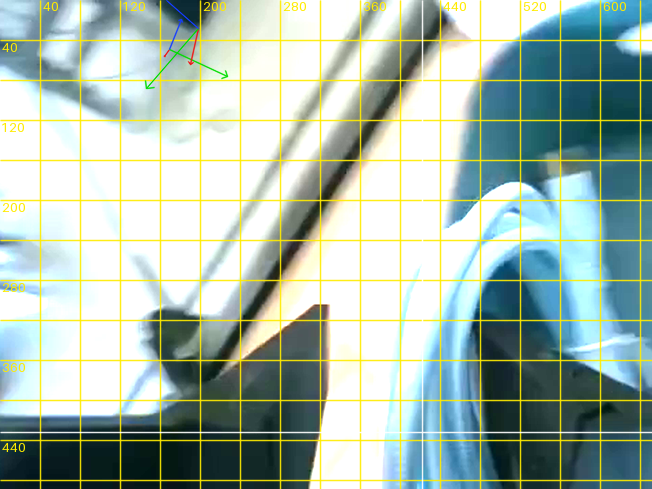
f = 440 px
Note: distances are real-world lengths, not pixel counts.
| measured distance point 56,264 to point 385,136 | 2936 mm |
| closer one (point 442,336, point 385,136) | point 442,336 |
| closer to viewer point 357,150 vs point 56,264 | point 357,150 |
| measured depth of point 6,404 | 2607 mm |
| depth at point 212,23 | 2334 mm |
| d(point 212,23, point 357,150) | 2400 mm |
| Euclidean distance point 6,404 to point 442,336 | 3244 mm |
